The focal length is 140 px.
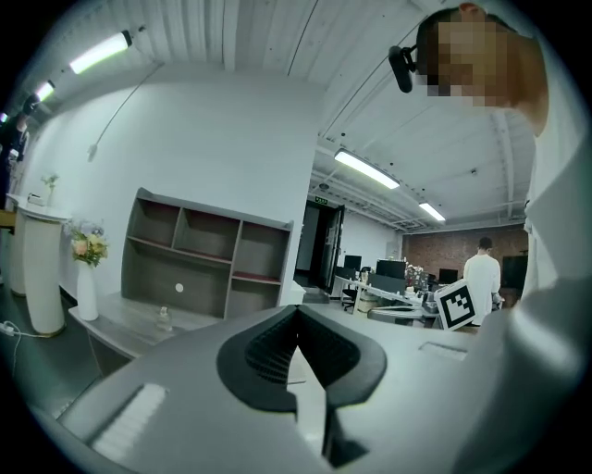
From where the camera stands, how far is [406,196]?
2.363 meters

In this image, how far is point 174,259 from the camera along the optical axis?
2.010ft

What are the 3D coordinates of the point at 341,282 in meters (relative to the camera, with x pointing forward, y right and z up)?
(3.526, 1.237, -1.252)

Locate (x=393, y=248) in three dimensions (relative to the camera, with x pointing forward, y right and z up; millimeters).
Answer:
(4211, 3363, -431)

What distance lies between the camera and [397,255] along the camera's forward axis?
4.252 m

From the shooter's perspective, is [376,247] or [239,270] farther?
[376,247]

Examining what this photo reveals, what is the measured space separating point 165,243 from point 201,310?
0.421m

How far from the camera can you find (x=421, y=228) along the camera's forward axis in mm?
3653

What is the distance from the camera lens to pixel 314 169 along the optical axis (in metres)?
2.519

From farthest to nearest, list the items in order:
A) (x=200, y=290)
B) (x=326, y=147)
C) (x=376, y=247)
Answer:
(x=376, y=247), (x=326, y=147), (x=200, y=290)

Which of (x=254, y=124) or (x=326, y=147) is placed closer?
(x=254, y=124)

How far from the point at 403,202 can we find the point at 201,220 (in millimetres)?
4039

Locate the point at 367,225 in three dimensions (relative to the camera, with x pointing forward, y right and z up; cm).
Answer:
(393.7, 218.0, 32.1)

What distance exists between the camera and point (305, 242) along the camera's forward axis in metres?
3.807

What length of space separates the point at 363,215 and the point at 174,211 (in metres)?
4.274

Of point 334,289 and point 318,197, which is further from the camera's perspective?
point 334,289

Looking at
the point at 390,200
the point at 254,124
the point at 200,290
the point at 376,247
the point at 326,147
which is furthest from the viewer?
the point at 376,247

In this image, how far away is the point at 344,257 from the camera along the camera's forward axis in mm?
3633

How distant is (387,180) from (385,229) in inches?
115.83

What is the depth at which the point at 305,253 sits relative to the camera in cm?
379.2

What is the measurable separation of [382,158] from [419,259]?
12.151 feet

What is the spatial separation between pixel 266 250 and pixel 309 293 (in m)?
3.112

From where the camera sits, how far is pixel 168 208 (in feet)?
1.975
